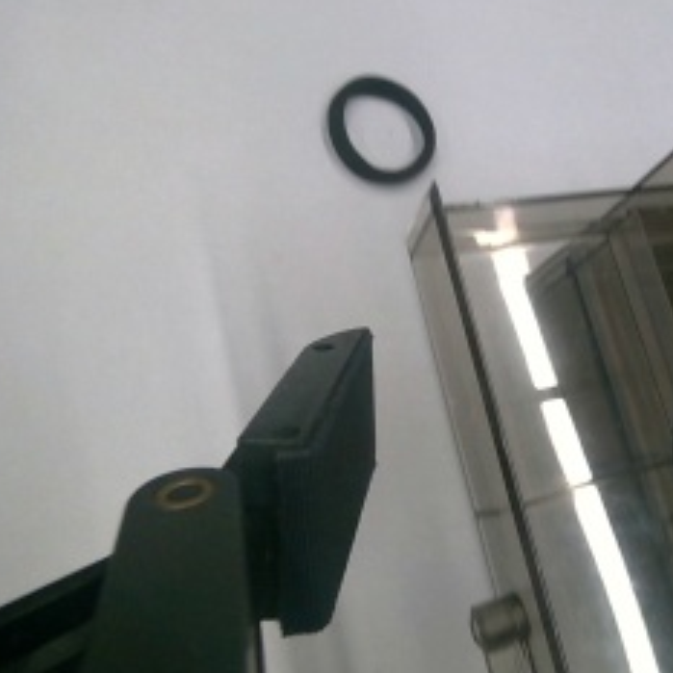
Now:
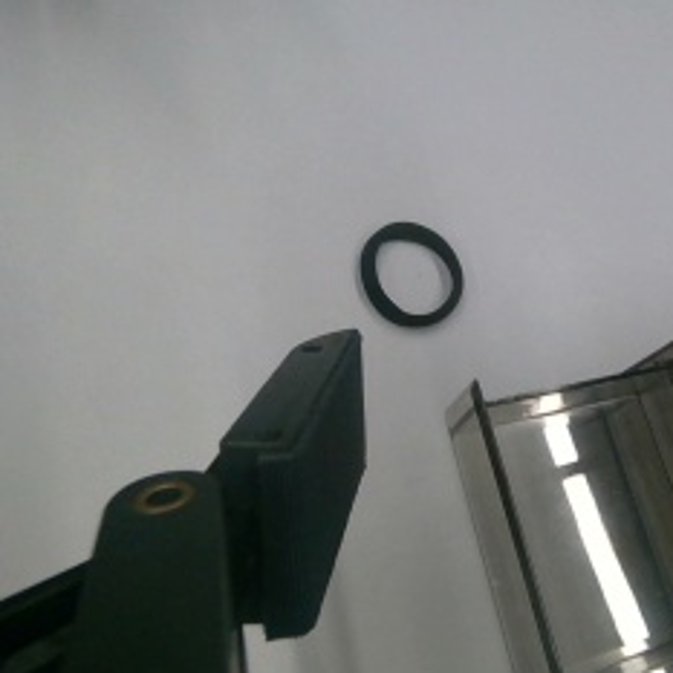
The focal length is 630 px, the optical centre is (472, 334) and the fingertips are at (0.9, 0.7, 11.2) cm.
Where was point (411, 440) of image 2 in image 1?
[377, 296]
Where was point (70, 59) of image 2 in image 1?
out of view
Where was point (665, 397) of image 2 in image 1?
[637, 248]
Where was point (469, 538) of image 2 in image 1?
[433, 388]
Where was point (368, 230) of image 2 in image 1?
[336, 82]
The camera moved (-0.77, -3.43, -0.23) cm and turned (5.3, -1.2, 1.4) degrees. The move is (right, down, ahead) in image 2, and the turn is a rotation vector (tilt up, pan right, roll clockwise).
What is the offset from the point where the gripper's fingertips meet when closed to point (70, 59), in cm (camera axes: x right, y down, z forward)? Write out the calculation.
Same point in image 1: out of view, so can't triangulate
Depth ≈ 26.1 cm
Right of the camera ≈ -16.8 cm
Down from the camera ≈ -11.6 cm
From the fingertips = (right, down, depth) - fingertips = (-16.8, -11.6, 26.1) - (0.9, 0.7, 11.2) = (-17.7, -12.3, 14.9) cm
If I closed now, would that point be between the fingertips? no
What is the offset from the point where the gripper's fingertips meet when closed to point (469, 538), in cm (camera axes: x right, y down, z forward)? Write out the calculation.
Same point in image 1: (433, 388)
Lens distortion: small
Without the rotation = (433, 388) rotated by (-5.3, 1.2, -1.4) degrees = (448, 448)
Shift in y = 448 - 538 = -90 px
Pixels from centre = 448 - 334 = 114 px
Depth = (focal length × move down - pixels from centre × move ahead) / shift = (630 × (-3.43) - 114 × (-0.23)) / (-90) = (-2160.9 - (-26.22)) / (-90) = -2134.68 / (-90) = 23.7 cm
Right of the camera = (x - centre x) × depth / focal length = (469 - 472) × 23.7 / 630 = -0.1 cm
Down from the camera = (y - centre y) × depth / focal length = (538 - 334) × 23.7 / 630 = 7.7 cm
From the fingertips = (right, down, depth) - fingertips = (-0.1, 7.7, 23.7) - (0.9, 0.7, 11.2) = (-1.0, 7.0, 12.5) cm
If I closed now, would that point be between the fingertips? no
